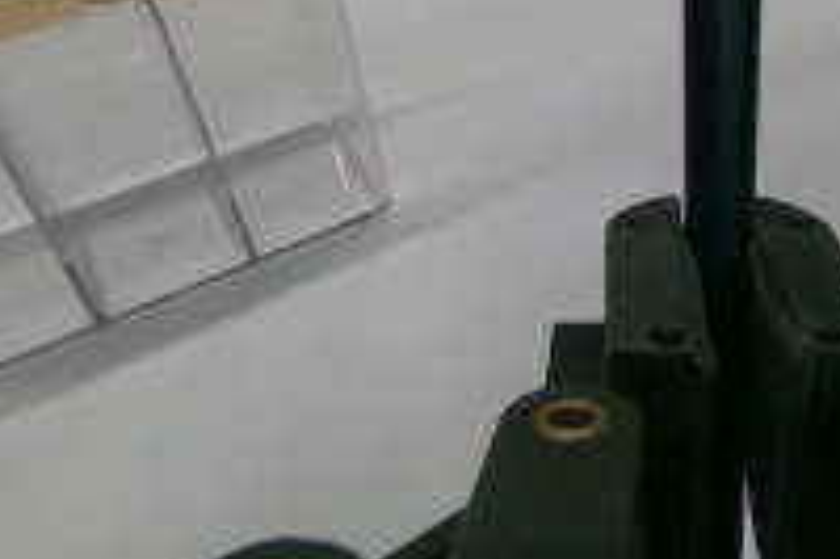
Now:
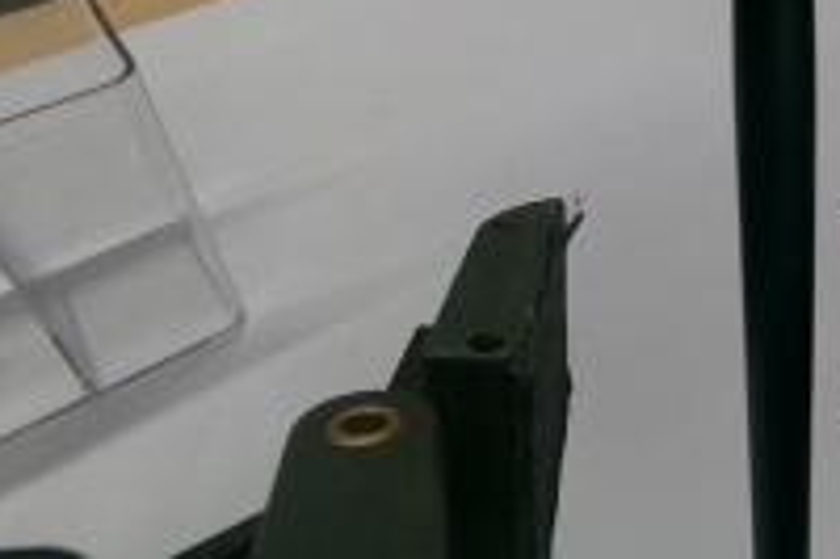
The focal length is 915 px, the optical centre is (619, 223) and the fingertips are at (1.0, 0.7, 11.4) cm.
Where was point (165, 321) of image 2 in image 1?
[317, 203]
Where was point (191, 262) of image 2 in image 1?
[337, 155]
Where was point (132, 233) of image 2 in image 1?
[293, 125]
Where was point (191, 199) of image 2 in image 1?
[360, 93]
